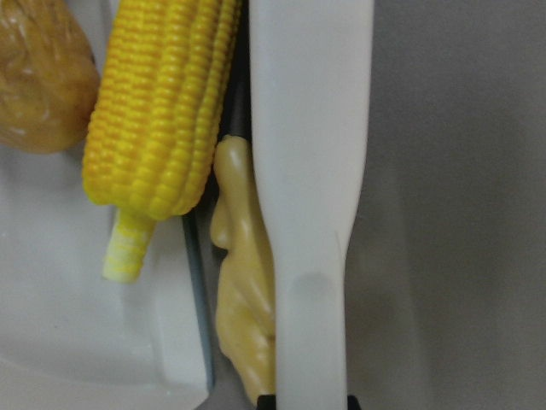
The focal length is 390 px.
sensor-to-spot at (375, 259) distance (cm): 18
range to the spot at (127, 89) (cm): 14
depth separation the spot at (506, 47) to the spot at (48, 259) (cm): 4
